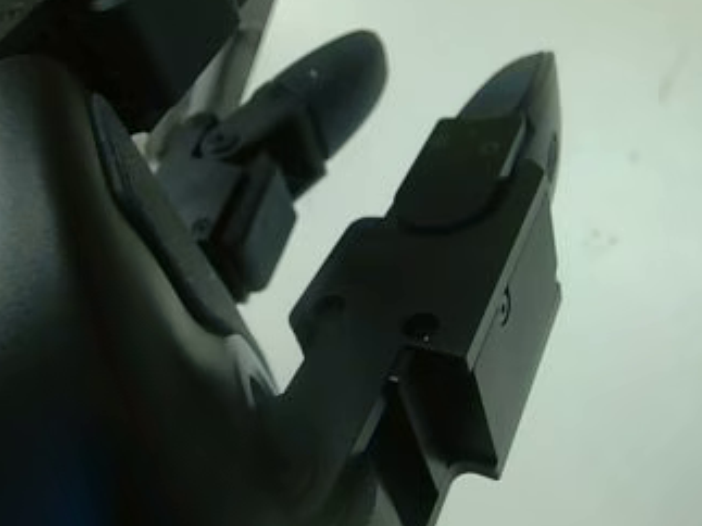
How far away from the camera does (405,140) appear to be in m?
0.43

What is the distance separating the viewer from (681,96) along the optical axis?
30.0 centimetres

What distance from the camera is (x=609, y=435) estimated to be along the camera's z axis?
325mm

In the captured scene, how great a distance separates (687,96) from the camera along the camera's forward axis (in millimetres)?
298

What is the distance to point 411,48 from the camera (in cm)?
43.4

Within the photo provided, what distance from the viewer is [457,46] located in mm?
401

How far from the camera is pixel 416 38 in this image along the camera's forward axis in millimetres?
430

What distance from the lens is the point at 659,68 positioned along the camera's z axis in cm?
30.7

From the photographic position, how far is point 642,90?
1.029 ft
